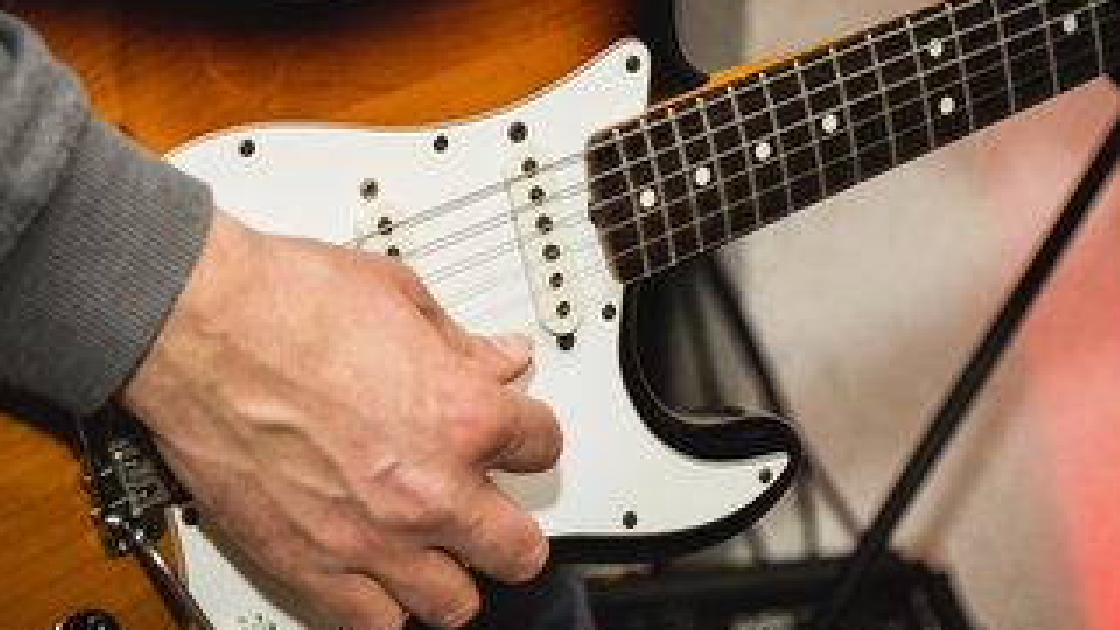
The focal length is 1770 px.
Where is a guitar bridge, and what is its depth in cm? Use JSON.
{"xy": [127, 481], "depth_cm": 59.9}
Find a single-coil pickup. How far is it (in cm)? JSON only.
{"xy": [544, 239], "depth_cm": 67.3}
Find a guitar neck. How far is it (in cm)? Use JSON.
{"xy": [960, 64], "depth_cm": 74.4}
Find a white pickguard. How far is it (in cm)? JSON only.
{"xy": [495, 302], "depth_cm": 66.8}
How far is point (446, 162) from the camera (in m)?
0.655
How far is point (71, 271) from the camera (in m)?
0.531
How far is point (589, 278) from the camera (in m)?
0.681
